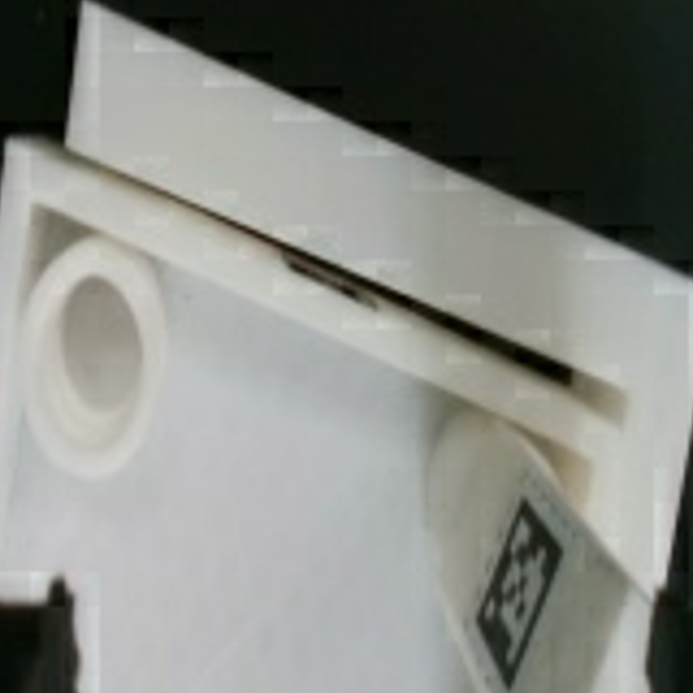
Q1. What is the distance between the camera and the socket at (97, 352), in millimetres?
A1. roughly 188 millimetres

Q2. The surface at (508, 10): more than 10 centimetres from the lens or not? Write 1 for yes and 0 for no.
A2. 1

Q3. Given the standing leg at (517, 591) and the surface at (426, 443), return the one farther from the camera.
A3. the surface at (426, 443)

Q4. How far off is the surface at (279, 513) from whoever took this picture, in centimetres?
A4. roughly 20.5 centimetres

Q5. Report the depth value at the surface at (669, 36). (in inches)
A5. roughly 8.3 inches

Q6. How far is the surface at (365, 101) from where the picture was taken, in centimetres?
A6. roughly 19.9 centimetres

